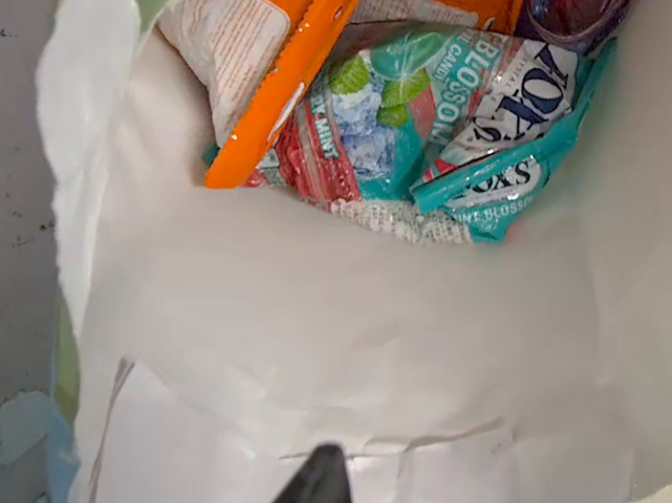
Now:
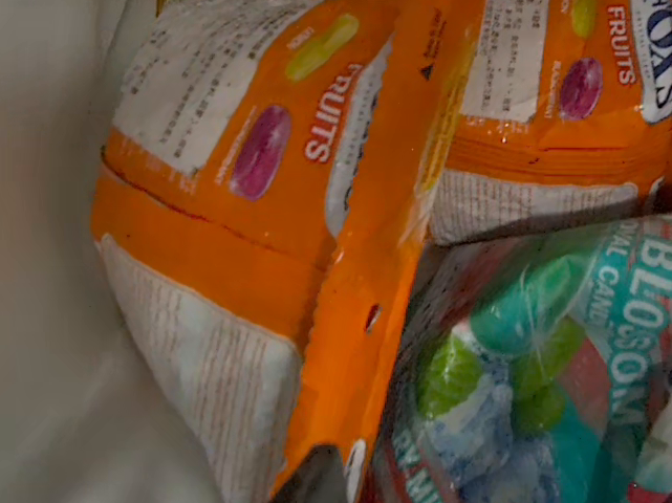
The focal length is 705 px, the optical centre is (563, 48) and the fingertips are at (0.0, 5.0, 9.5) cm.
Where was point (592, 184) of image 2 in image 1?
[453, 6]
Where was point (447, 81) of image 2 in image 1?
out of view
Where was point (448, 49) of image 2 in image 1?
out of view
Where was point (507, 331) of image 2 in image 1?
[390, 63]
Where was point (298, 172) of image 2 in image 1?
out of view
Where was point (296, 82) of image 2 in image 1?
out of view
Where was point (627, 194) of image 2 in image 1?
[471, 20]
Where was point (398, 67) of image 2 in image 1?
out of view
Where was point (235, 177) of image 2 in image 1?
out of view
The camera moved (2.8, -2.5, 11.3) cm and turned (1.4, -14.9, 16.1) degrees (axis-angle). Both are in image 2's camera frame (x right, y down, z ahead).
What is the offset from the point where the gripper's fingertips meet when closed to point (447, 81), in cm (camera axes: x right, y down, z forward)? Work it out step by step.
In image 1: out of view, so can't triangulate
Estimated depth ≈ 15.1 cm
Right of the camera = (x − centre x) × depth ÷ focal length = (447 − 563) × 15.1 ÷ 705 = -2.5 cm
Down from the camera = (y − centre y) × depth ÷ focal length = (81 − 48) × 15.1 ÷ 705 = 0.7 cm
Offset = (right, down, depth) − fingertips = (-2.5, 0.7, 15.1) − (0.0, 5.0, 9.5) = (-2.5, -4.3, 5.6) cm
Is that point where the fingertips would close? no
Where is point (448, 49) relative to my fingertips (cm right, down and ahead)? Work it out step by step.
In image 1: out of view, so can't triangulate
Estimated depth ≈ 15.4 cm
Right of the camera = (x − centre x) × depth ÷ focal length = (448 − 563) × 15.4 ÷ 705 = -2.5 cm
Down from the camera = (y − centre y) × depth ÷ focal length = (49 − 48) × 15.4 ÷ 705 = 0.0 cm
Offset = (right, down, depth) − fingertips = (-2.5, 0.0, 15.4) − (0.0, 5.0, 9.5) = (-2.5, -5.0, 5.9) cm
Is that point where the fingertips would close? no
